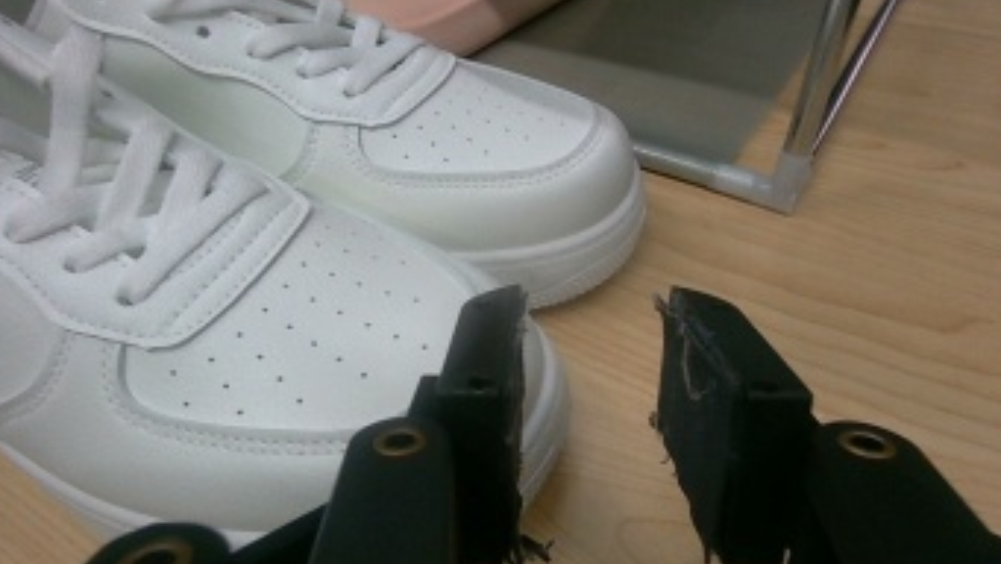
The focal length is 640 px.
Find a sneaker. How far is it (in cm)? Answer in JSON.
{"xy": [174, 321], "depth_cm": 12.4}
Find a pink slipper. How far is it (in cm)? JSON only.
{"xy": [456, 1], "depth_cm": 33.8}
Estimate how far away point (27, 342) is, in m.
0.135
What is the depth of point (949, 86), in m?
0.322
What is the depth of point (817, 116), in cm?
23.1
